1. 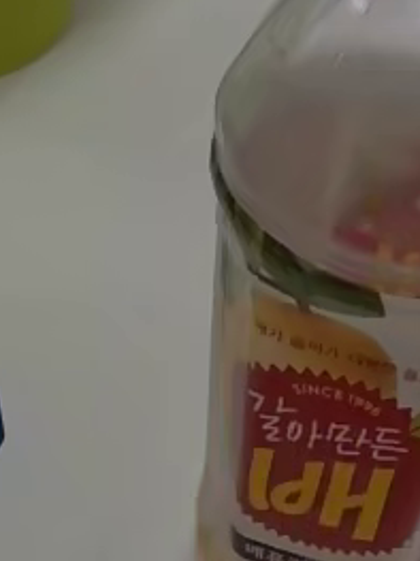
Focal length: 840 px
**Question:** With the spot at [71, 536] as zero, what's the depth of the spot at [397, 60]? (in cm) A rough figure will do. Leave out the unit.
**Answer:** -14

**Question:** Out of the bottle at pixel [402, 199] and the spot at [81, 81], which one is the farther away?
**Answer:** spot at [81, 81]

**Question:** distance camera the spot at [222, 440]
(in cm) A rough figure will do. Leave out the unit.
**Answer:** 18

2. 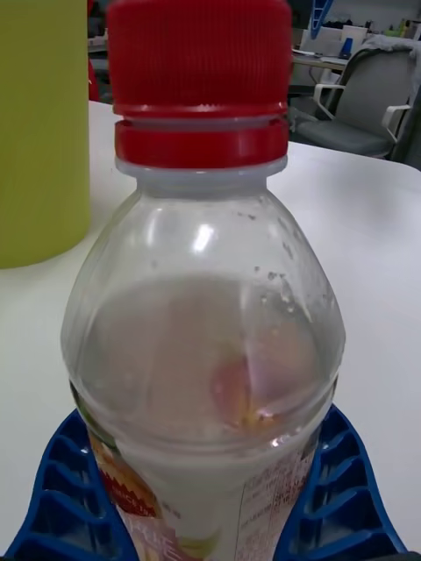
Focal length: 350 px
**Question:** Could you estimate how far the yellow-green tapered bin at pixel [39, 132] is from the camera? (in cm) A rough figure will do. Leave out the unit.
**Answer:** 26

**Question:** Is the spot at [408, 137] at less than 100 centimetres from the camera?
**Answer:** no

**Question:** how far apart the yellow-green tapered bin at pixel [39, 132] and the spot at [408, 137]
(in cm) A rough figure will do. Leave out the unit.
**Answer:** 235

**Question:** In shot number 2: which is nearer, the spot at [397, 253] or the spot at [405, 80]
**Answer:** spot at [397, 253]

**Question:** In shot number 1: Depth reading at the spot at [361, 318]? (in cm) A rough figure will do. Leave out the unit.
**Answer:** 13

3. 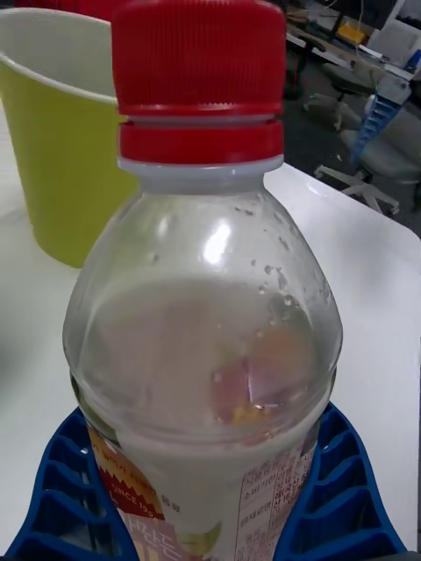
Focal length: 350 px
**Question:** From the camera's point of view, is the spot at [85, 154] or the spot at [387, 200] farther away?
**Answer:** spot at [387, 200]

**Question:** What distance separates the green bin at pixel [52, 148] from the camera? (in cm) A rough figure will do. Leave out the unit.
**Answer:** 31

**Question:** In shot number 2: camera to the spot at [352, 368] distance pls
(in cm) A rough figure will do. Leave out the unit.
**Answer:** 27

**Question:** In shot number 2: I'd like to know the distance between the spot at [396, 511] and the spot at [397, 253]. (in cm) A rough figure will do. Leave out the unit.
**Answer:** 30

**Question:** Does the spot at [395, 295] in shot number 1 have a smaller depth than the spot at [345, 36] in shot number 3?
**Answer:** yes

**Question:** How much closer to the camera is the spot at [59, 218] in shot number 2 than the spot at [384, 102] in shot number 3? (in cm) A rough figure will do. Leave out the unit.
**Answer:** 8

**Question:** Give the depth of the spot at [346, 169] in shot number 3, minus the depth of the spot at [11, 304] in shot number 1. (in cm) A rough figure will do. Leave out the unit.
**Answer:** 257

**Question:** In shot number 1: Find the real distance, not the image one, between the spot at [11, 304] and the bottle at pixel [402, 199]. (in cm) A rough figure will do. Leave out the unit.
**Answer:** 21

